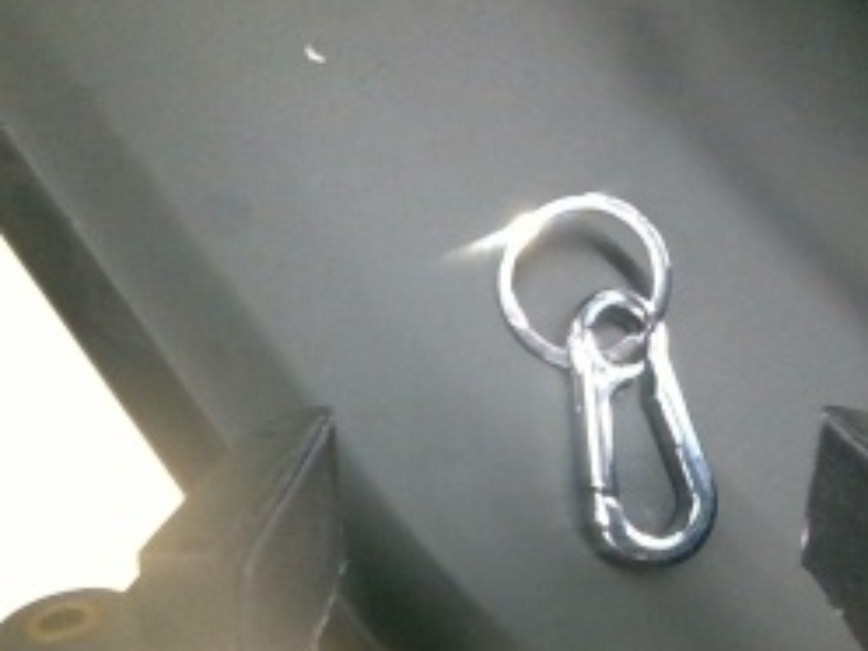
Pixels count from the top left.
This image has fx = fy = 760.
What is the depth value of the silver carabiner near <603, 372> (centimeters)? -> 13.9cm.
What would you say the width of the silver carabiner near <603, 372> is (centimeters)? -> 2.0cm.
